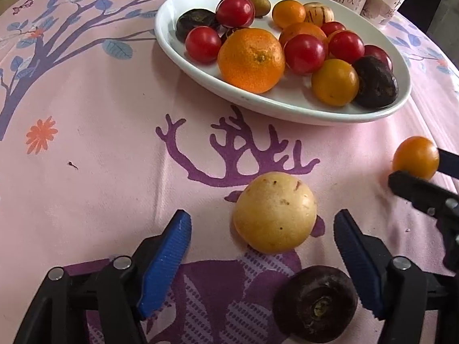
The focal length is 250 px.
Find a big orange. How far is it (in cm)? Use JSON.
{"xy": [250, 60], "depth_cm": 14.8}
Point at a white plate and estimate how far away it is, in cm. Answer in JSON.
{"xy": [289, 91], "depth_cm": 19.2}
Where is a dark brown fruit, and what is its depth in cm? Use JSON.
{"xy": [315, 305], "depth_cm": 9.9}
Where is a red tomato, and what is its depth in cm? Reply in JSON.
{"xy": [304, 51], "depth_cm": 16.1}
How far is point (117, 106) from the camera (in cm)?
15.7
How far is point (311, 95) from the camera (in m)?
0.194
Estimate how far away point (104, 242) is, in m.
0.108
